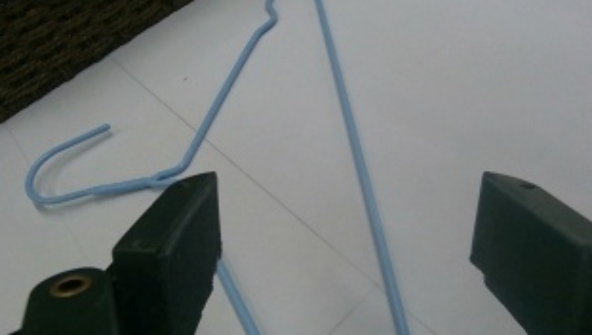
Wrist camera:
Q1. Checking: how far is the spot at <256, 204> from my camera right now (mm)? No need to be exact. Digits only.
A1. 217

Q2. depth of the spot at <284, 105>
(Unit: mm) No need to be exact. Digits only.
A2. 258

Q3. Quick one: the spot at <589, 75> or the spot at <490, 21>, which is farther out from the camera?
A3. spot at <490, 21>

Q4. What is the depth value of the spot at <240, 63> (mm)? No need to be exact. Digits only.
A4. 291

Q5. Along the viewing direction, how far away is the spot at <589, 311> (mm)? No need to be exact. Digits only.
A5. 67

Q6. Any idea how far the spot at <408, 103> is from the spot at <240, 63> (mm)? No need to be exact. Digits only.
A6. 122

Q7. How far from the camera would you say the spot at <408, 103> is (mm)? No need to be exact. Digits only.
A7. 235

